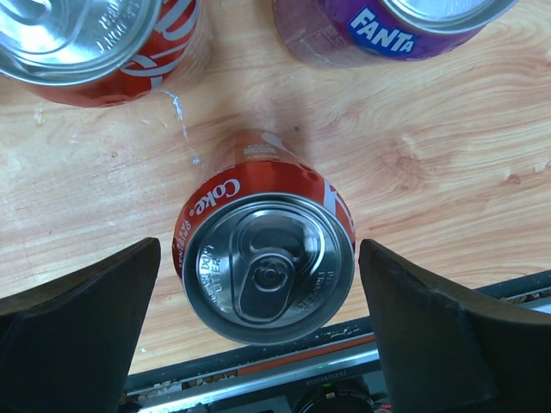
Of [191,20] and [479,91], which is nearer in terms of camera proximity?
[191,20]

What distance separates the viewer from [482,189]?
0.770 ft

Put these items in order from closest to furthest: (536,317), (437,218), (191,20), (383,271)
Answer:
(536,317) < (191,20) < (383,271) < (437,218)

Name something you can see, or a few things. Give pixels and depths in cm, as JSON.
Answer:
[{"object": "Coke can", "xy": [268, 267], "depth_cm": 10.4}, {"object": "purple Fanta can", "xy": [405, 21], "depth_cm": 9.0}]

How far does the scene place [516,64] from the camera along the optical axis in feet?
0.686

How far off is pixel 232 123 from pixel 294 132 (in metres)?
0.038

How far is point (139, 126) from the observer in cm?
19.5

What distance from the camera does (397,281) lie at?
10.5cm

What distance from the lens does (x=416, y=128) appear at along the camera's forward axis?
0.215 meters

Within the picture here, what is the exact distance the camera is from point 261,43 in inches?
7.41

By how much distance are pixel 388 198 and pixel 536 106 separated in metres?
0.114

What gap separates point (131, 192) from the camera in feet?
0.676

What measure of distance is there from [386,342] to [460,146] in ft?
0.532

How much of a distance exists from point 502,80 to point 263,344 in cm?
21.9

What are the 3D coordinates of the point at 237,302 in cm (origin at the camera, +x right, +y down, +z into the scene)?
(-1.2, 3.2, 10.7)

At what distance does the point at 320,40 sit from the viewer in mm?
127

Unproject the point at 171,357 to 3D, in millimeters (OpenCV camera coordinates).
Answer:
(-76, 115, 248)

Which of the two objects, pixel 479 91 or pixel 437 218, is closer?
pixel 479 91
